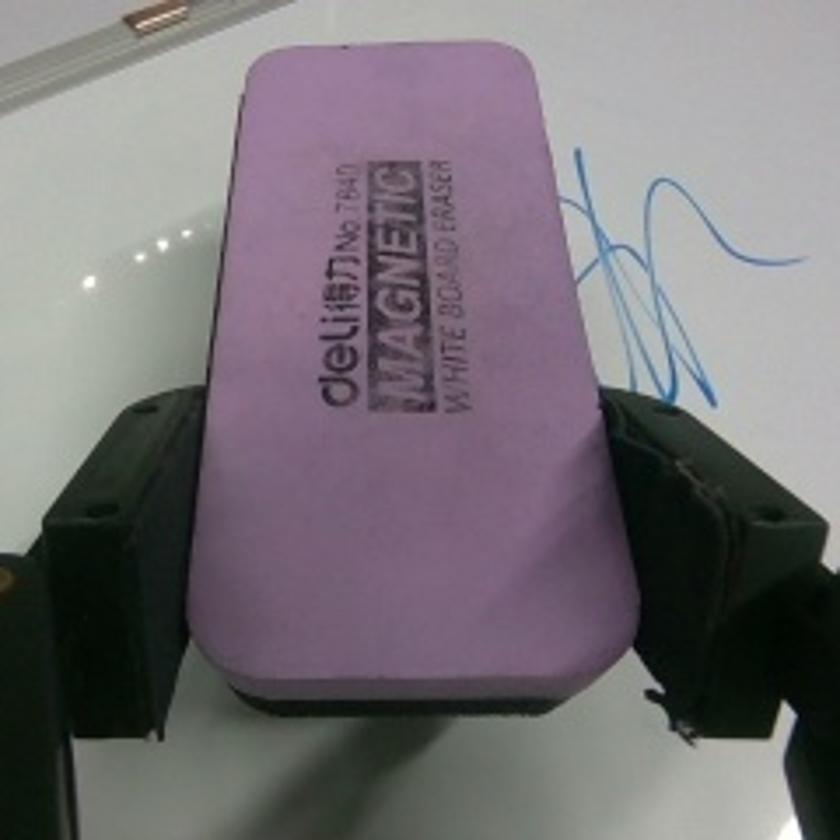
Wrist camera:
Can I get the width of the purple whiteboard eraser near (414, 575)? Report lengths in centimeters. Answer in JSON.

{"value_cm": 4.7}

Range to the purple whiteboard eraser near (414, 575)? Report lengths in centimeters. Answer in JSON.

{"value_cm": 8.2}

